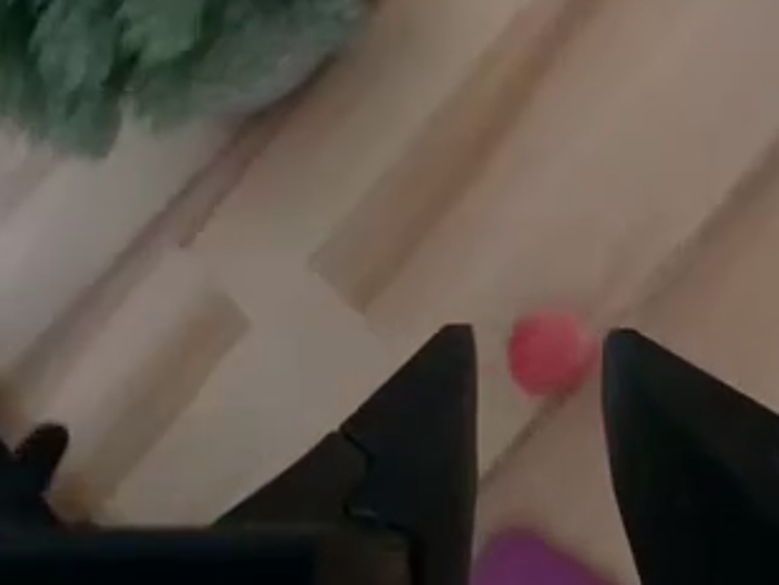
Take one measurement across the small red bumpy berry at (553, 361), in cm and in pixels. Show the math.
Physical size ≈ 2.5 cm
Endpoints: (553, 311), (553, 394)
Size in the image = 394 - 311 = 83 px
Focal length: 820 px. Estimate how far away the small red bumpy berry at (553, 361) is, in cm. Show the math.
Depth = focal length · physical size / size in the image = 820 · 2.5 / 83 = 24.7 cm
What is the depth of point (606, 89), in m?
0.26
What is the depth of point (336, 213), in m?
0.28
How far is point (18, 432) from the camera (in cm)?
29.0
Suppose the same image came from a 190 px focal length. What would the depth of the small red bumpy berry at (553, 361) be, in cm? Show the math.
Depth = focal length · physical size / size in the image = 190 · 2.5 / 83 = 5.7 cm
